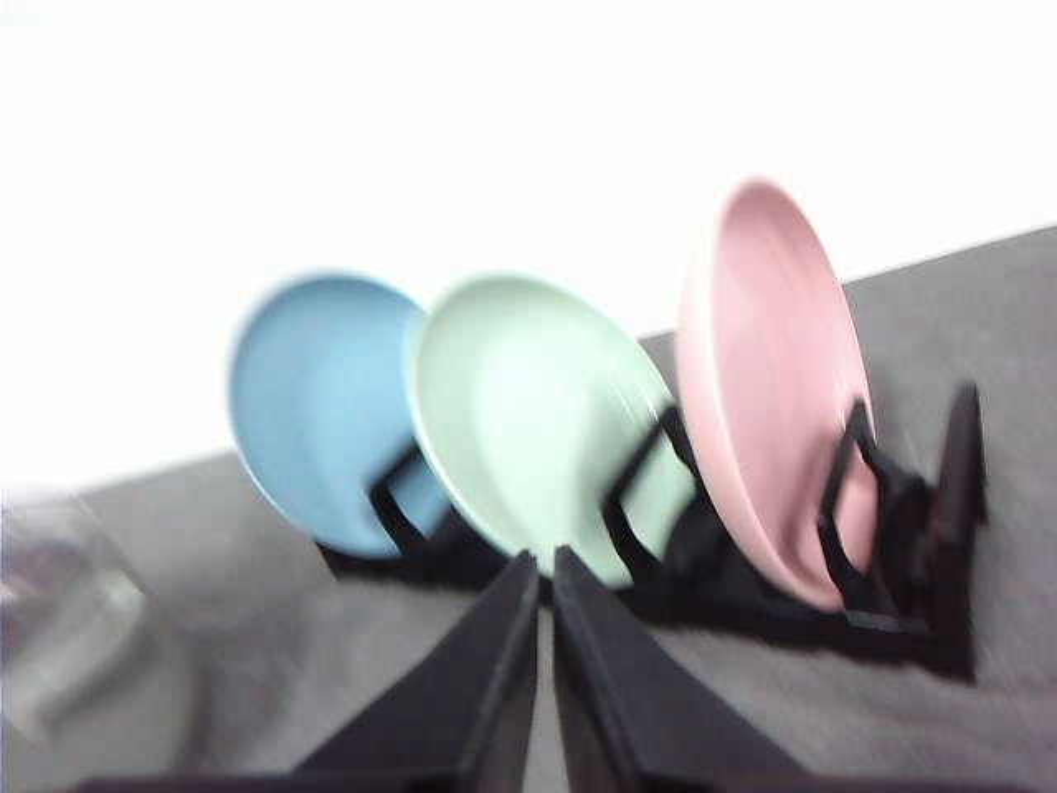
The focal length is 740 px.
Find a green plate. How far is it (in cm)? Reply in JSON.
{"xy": [537, 397], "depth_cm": 46.6}
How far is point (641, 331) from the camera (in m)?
0.764
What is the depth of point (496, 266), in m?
0.747
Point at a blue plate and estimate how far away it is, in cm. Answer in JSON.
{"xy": [317, 397], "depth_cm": 51.8}
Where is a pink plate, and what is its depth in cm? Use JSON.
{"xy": [772, 375], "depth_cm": 36.5}
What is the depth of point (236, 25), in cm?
67.2
